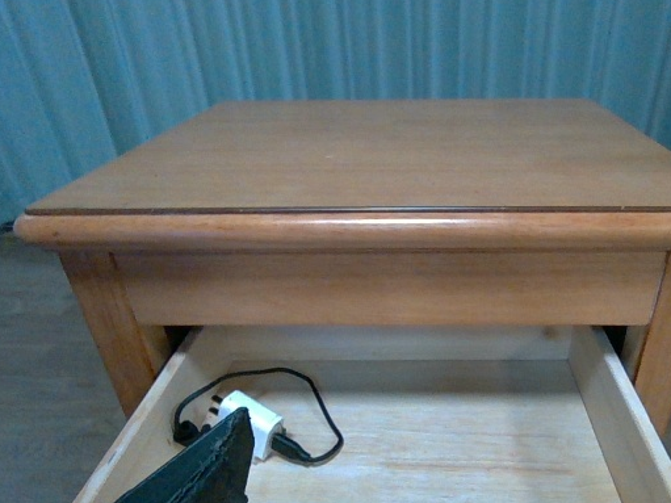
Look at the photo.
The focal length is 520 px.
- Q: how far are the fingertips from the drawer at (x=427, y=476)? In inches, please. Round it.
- 12 inches.
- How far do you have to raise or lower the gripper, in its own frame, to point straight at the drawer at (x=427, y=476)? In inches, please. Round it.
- Down by 9 inches.
